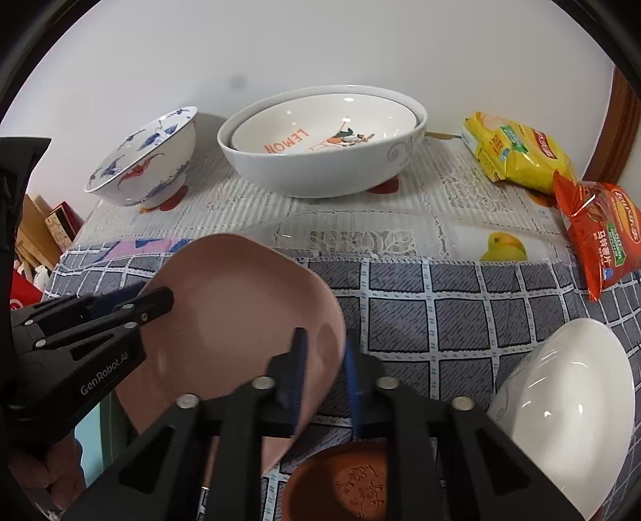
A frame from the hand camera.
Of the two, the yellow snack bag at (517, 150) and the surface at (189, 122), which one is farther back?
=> The surface at (189, 122)
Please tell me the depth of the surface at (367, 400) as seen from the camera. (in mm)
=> 71 mm
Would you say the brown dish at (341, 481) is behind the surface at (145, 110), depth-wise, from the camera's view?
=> No
